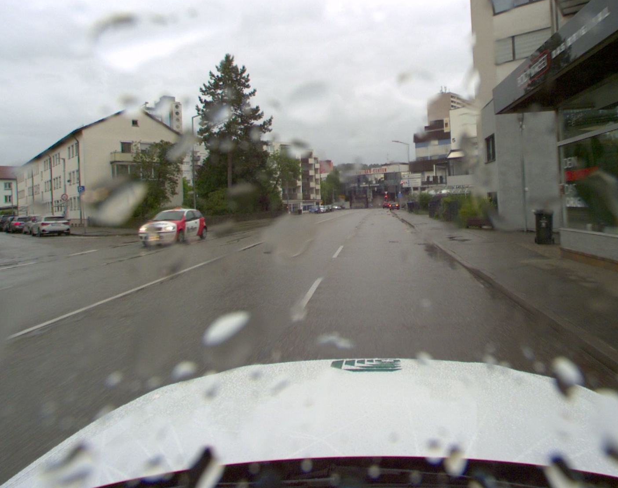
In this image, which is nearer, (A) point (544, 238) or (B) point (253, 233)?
(A) point (544, 238)

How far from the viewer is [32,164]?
211 feet

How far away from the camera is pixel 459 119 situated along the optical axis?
168ft

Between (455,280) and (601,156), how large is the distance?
3.96 metres

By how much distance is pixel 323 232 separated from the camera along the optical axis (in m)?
20.3

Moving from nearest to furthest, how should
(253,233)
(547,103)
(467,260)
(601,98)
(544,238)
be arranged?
(601,98)
(547,103)
(467,260)
(544,238)
(253,233)

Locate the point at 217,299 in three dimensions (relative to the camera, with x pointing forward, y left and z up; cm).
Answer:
(700, 136, -82)

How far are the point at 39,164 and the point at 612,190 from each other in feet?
219

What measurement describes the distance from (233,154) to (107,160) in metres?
11.6

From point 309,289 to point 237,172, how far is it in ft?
132

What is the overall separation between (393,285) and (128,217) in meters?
29.4

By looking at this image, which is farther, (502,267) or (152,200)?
(152,200)

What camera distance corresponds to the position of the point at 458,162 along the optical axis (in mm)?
50215

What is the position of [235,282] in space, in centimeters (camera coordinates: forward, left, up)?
(851, 135, -69)

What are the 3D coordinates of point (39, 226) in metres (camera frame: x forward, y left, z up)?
(30.34, 17.32, 1.32)

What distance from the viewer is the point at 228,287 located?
7.86 meters

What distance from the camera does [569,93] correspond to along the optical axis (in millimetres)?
7401

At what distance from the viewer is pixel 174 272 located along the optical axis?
32.7ft

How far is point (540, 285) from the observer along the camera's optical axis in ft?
20.5

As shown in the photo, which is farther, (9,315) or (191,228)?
(191,228)

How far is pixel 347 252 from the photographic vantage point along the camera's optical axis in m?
12.7

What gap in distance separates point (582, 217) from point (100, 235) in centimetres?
2794

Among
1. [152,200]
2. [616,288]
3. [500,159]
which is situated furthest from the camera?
[152,200]
